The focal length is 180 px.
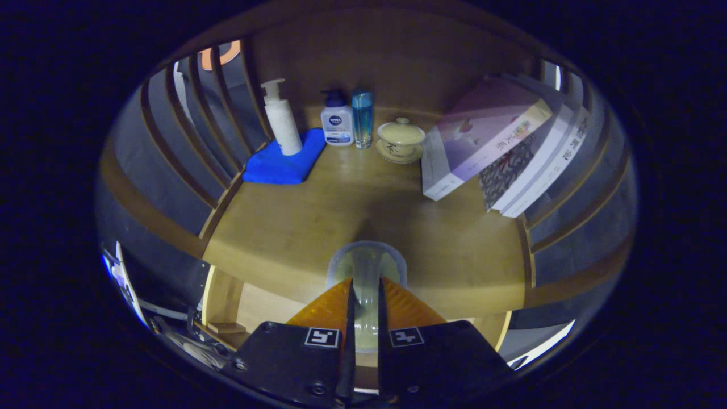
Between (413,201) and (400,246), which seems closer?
(400,246)

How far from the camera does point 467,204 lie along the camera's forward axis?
10.48 inches

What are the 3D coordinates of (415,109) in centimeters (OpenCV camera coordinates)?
(8.5, -20.3, 27.9)

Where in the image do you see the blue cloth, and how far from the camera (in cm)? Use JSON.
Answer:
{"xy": [284, 162], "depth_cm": 29.9}

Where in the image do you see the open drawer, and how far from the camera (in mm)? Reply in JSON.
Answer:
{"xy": [255, 309], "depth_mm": 255}

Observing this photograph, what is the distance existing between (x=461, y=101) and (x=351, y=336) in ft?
1.171

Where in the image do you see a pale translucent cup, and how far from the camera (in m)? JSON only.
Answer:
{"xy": [366, 267], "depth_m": 0.142}

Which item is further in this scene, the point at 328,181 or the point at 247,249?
the point at 328,181

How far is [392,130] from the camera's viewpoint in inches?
10.99

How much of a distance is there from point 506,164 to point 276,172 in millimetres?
375

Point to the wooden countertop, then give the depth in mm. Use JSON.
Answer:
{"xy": [284, 227], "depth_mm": 246}

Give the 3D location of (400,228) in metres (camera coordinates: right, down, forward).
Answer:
(0.043, 0.032, 0.246)

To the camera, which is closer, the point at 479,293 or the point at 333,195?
the point at 479,293

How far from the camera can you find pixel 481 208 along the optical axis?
26.1 centimetres

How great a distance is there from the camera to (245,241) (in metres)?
0.229

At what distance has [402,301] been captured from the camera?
10.0 centimetres

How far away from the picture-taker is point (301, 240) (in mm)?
235

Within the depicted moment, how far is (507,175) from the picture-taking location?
0.202m

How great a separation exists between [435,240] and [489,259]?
0.303ft

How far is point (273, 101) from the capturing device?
0.221 m

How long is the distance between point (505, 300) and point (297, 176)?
397 mm
